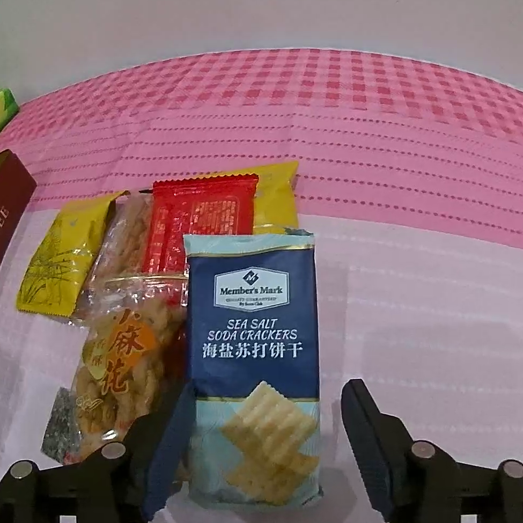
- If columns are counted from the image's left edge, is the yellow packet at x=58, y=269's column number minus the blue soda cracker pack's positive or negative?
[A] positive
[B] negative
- [B]
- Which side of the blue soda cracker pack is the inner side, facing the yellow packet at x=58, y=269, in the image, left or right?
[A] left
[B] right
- [A]
